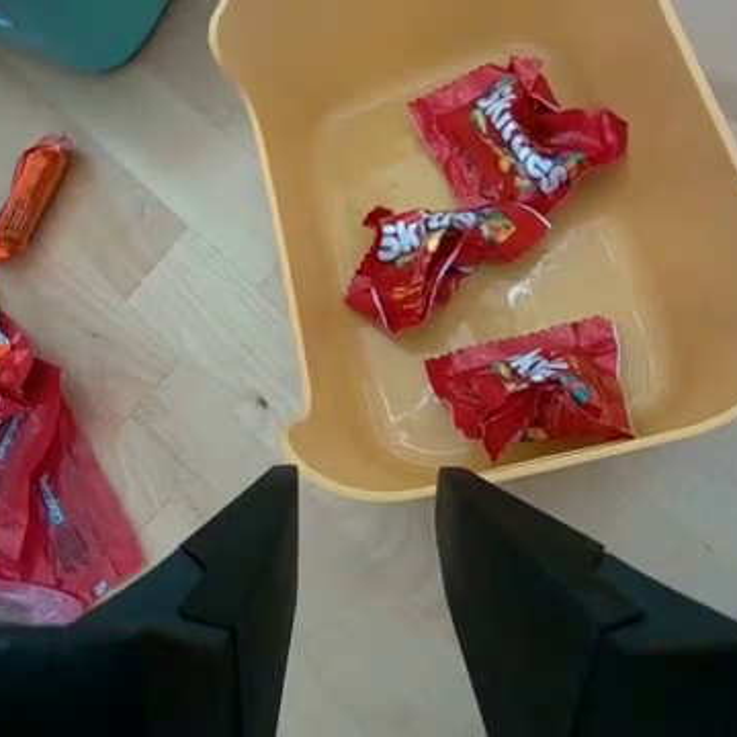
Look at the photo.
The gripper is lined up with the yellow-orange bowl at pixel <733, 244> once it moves 10.9 cm to the right and 2.5 cm up.
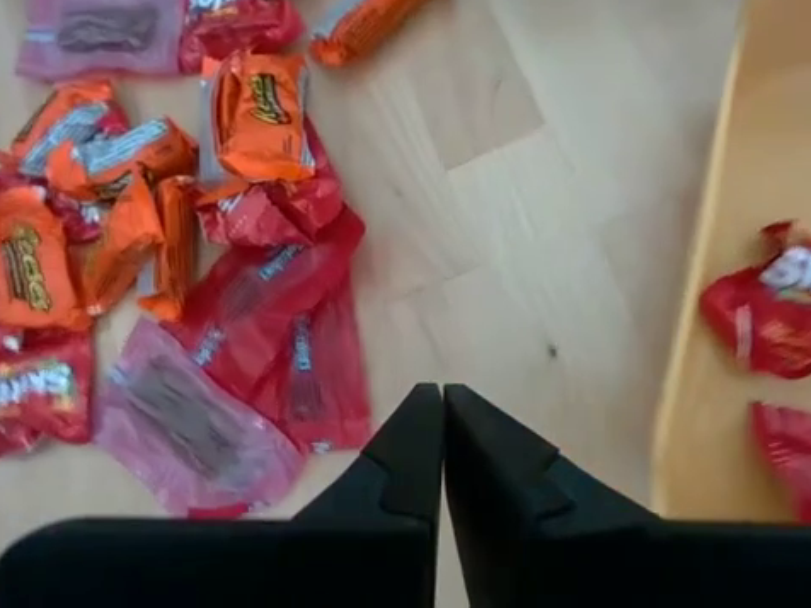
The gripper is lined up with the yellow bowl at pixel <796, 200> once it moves 14.3 cm to the right and 2.1 cm up.
